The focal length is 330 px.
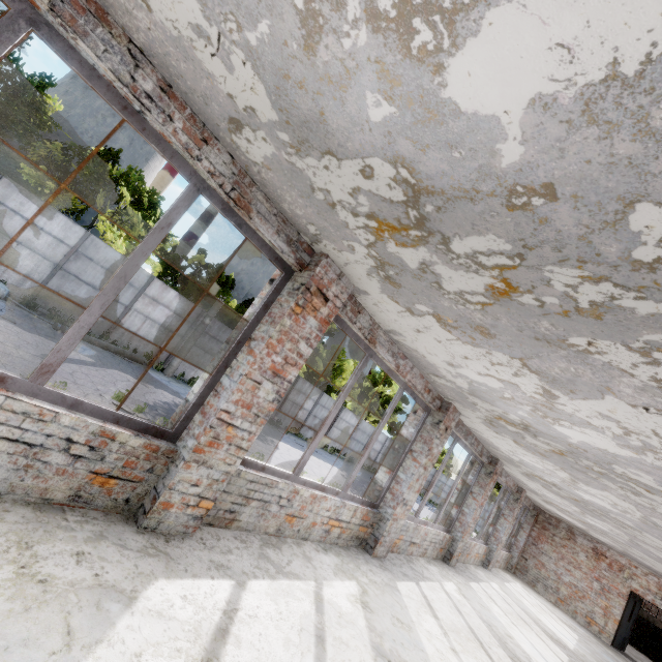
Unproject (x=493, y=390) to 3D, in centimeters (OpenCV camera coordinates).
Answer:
(220, 80, 447)

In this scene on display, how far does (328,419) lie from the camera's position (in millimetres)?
4770

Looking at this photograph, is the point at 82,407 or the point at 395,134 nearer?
the point at 395,134

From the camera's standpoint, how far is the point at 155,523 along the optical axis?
309cm

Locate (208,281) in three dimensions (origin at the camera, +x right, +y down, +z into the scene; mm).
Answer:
(-8303, -3328, 22422)

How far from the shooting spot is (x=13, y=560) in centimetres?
207

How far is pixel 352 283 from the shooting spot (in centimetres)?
396

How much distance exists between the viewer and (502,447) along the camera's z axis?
304 inches

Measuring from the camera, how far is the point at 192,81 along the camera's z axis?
2303 mm

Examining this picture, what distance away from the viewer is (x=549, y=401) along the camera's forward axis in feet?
12.2

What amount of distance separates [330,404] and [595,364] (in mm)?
24780

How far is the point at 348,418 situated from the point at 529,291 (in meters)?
27.1

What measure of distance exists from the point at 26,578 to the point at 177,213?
270 centimetres

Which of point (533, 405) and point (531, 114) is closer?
point (531, 114)

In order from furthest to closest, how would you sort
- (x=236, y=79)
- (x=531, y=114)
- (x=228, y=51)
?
(x=236, y=79), (x=228, y=51), (x=531, y=114)

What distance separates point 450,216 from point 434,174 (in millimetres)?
316

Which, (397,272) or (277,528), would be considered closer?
(397,272)

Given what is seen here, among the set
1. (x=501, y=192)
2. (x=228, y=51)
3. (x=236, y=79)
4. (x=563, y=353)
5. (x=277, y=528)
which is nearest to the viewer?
(x=501, y=192)

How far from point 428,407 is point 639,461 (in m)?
3.27

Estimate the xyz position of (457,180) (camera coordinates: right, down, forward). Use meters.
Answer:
(0.68, -0.81, 1.77)

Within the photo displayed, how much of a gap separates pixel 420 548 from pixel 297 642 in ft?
20.1

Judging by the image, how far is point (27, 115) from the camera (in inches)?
612

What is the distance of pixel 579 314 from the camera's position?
2.16 metres
